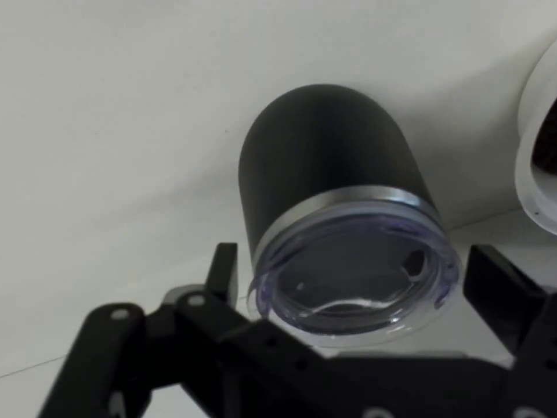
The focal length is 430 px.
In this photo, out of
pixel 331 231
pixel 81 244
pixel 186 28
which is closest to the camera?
pixel 331 231

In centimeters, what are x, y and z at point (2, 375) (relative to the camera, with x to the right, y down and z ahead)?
(-25.6, 15.5, 39.0)

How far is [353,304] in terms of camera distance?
0.597 ft

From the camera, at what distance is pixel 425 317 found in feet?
0.60

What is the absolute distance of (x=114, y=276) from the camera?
0.32 metres

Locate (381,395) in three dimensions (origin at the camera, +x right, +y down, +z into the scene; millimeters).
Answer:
(18, 32, 74)

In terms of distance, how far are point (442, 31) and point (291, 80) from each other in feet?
0.27

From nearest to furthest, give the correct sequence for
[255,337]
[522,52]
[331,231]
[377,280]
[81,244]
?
[255,337], [331,231], [377,280], [522,52], [81,244]

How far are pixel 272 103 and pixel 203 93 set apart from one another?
0.126 feet

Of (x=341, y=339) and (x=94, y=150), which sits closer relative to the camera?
(x=341, y=339)

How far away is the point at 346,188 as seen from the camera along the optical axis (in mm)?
159

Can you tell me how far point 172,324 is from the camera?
11.2cm

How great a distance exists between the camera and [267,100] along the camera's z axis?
0.24m

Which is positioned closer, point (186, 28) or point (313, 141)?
point (313, 141)

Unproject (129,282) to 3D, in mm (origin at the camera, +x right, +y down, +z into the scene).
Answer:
(-115, 56, 324)

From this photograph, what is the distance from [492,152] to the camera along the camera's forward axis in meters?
0.28

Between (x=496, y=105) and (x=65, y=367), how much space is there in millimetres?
260

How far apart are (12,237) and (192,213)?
0.406ft

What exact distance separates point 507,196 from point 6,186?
0.33 m

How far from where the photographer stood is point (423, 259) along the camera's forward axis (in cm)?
16.8

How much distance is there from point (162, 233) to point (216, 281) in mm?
179

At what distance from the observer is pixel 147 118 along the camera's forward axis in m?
0.24

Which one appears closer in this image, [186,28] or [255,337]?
[255,337]
